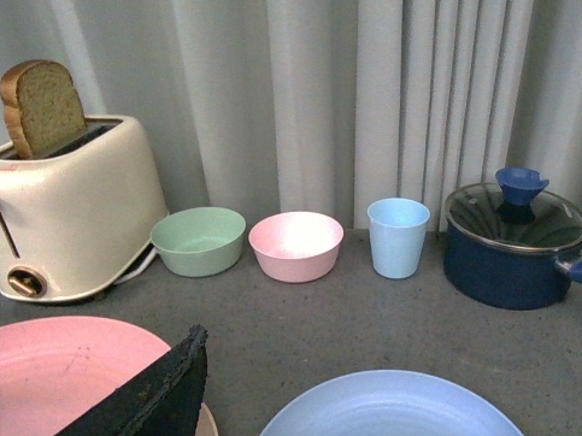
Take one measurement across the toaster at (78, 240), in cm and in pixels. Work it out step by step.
Actual size ~ 15.5 cm
Opposite edges: (49, 153), (96, 291)
Size in pixels = sqrt((96 - 49)**2 + (291 - 153)**2) = 146 px
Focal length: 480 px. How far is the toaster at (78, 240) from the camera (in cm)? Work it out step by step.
Depth = focal length * actual size / size in pixels = 480 * 15.5 / 146 = 51.0 cm
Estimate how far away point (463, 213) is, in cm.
56.8
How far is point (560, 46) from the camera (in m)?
0.572
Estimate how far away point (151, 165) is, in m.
0.626
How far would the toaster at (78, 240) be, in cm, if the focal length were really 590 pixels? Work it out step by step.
Depth = focal length * actual size / size in pixels = 590 * 15.5 / 146 = 62.6 cm
